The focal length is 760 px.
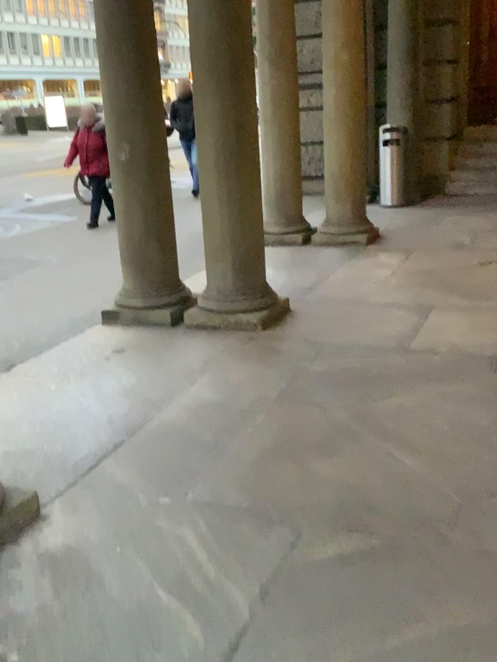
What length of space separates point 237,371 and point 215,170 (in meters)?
1.41

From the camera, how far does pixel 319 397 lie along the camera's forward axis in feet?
12.7

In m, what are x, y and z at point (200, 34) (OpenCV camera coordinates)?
(-0.30, -1.85, 4.74)

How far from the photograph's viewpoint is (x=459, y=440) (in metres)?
3.28

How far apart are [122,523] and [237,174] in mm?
2712

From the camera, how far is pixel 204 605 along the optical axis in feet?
7.54

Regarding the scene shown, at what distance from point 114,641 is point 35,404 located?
79.5 inches

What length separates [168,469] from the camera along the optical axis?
3.19m

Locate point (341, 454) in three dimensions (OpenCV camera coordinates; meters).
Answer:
(0.39, 0.52, 3.23)

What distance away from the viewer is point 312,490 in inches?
116

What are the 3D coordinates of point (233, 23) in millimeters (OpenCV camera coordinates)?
(-93, -1895, 4681)

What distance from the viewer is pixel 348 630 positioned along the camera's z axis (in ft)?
7.09

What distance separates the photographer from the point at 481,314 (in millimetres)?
4928

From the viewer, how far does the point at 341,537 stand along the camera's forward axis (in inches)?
103

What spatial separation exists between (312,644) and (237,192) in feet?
10.8

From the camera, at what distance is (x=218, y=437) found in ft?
11.4
